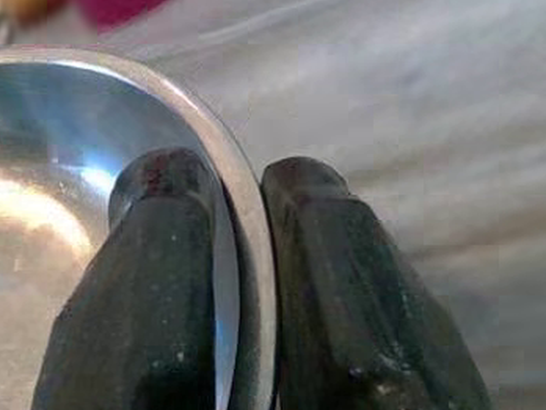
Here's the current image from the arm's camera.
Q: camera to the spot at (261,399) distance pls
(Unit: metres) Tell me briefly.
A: The spot at (261,399) sits 0.073 m from the camera.
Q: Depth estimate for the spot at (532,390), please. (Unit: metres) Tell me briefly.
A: The spot at (532,390) has a depth from the camera of 0.118 m.
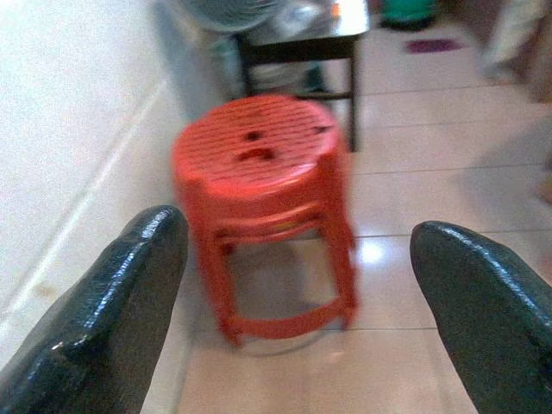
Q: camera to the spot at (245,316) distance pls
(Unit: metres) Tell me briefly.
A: The spot at (245,316) sits 0.873 m from the camera.
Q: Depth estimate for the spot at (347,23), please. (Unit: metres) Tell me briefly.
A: The spot at (347,23) has a depth from the camera of 1.028 m.
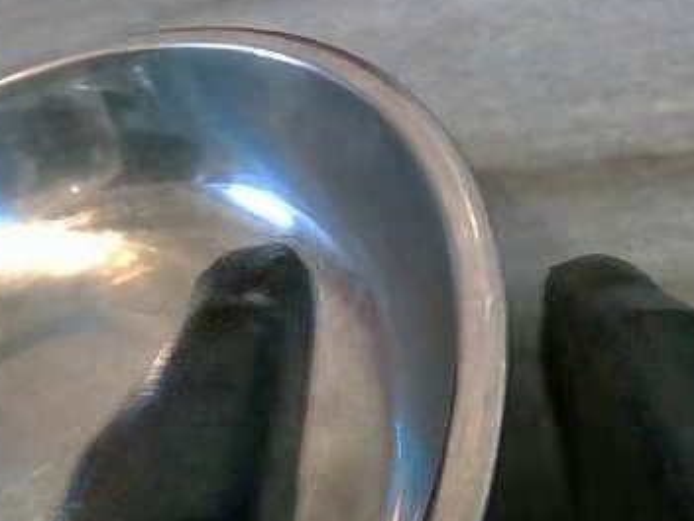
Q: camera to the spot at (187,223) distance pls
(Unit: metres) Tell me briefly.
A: The spot at (187,223) sits 0.170 m from the camera.
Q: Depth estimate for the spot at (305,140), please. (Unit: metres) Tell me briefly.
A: The spot at (305,140) has a depth from the camera of 0.148 m.
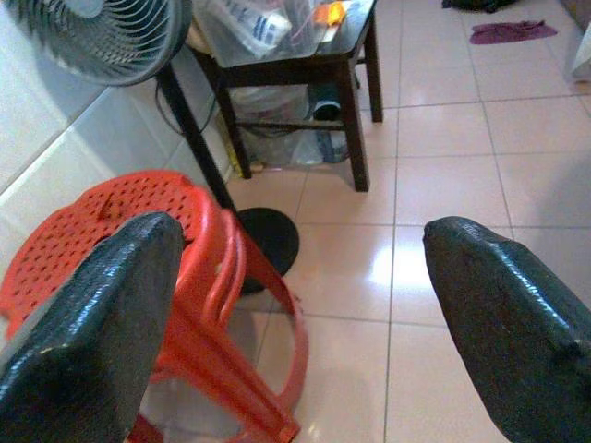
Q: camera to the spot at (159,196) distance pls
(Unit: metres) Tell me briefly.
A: The spot at (159,196) sits 0.523 m from the camera.
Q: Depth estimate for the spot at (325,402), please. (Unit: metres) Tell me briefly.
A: The spot at (325,402) has a depth from the camera of 0.739 m.
